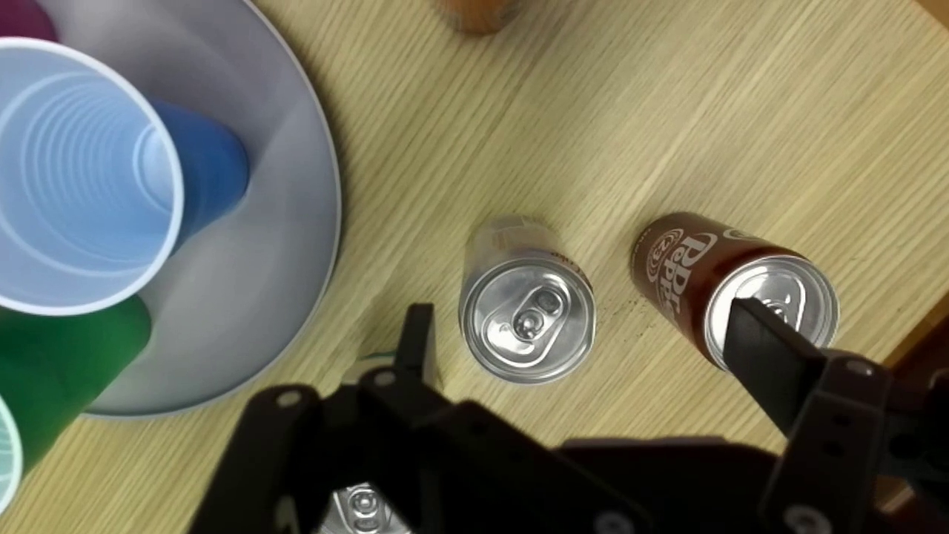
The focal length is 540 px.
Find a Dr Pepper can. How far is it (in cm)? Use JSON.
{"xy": [690, 274], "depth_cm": 23.7}
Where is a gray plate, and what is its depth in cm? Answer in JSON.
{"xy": [297, 223], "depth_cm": 30.8}
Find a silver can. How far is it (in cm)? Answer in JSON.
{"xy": [527, 319], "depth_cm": 21.6}
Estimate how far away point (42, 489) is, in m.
0.353
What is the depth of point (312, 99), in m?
0.290
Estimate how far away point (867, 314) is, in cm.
33.0
